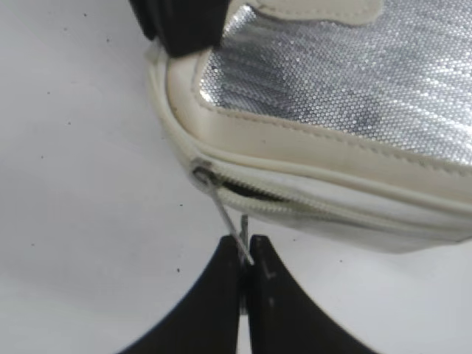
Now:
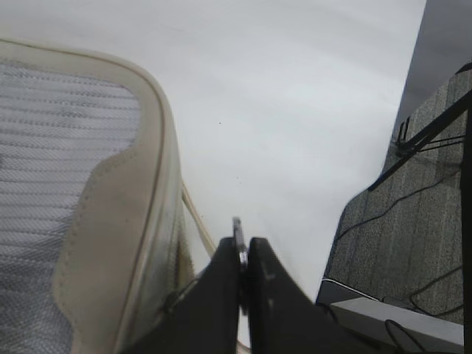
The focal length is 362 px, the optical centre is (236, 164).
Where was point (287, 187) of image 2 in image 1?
out of view
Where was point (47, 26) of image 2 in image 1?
out of view
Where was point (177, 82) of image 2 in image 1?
out of view
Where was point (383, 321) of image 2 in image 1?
out of view
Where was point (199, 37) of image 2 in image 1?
out of view
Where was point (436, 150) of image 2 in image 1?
out of view
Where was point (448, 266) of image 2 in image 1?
out of view
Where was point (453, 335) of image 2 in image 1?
out of view
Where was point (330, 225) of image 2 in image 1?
out of view
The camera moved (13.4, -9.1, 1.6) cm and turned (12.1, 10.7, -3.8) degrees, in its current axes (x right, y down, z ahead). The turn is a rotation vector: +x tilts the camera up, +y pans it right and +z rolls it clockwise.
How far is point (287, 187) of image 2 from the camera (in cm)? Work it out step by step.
In image 1: out of view, so can't triangulate
Depth by eye ≈ 32.6 cm
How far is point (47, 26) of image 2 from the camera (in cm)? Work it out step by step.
In image 1: out of view, so can't triangulate
Depth by eye ≈ 35.8 cm
